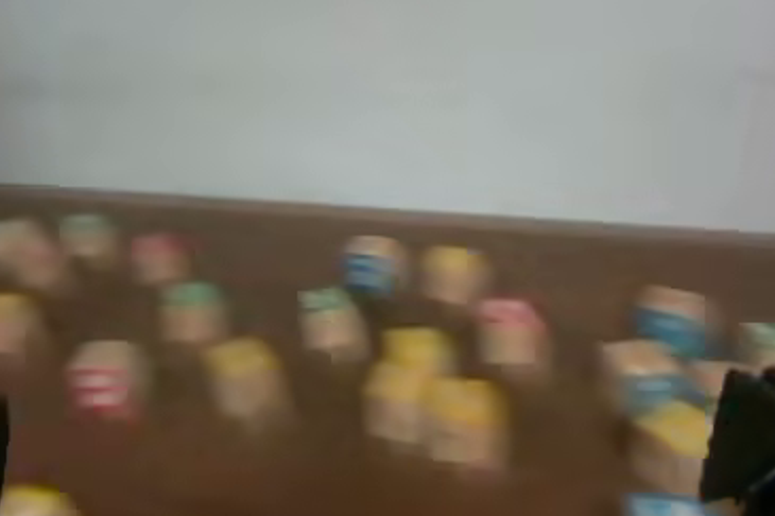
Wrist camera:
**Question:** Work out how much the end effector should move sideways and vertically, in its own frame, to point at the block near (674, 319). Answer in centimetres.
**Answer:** right: 21.5 centimetres and down: 19.6 centimetres

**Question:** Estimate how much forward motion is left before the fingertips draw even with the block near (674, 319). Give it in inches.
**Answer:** 10.9 inches

